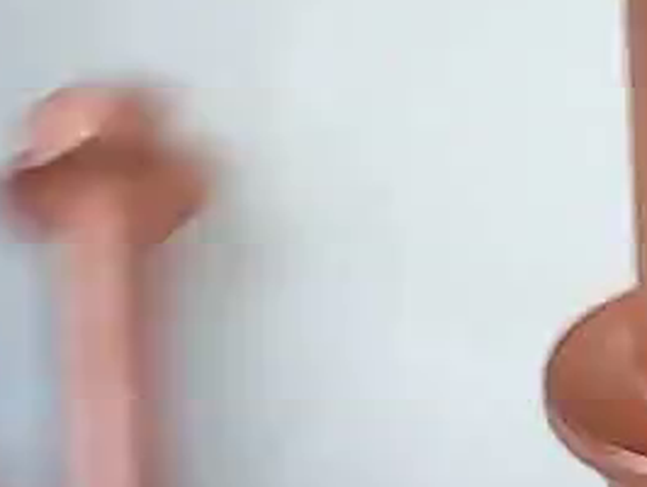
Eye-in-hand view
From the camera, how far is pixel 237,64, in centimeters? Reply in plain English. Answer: From where the picture was taken, pixel 237,64 is about 22.8 centimeters away.
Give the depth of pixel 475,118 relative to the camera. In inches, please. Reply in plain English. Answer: Pixel 475,118 sits 9.0 inches from the camera.
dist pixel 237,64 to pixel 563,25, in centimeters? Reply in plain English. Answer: Measured point to point, pixel 237,64 and pixel 563,25 are 6.7 centimeters apart.
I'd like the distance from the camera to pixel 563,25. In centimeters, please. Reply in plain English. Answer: From where the picture was taken, pixel 563,25 is about 21.9 centimeters away.
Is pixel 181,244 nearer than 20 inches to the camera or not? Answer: Yes
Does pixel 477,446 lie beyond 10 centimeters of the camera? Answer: Yes
